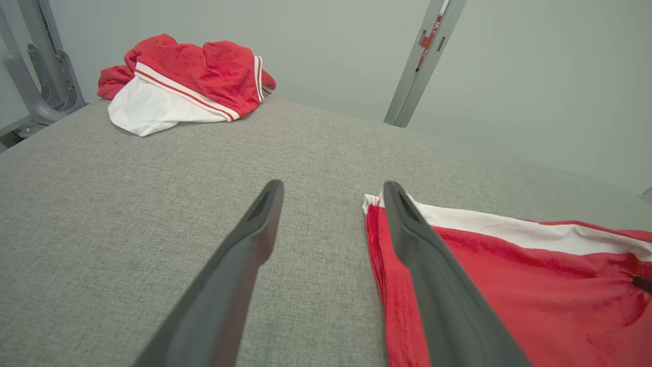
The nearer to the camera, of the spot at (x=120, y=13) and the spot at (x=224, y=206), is the spot at (x=224, y=206).
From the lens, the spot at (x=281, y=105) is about 40.9 centimetres away.
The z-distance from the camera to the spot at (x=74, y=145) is 24.7 centimetres.
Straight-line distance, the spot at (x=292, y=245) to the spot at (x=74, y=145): 25.3 centimetres.
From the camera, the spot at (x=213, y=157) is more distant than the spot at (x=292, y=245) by 6.0 centimetres.
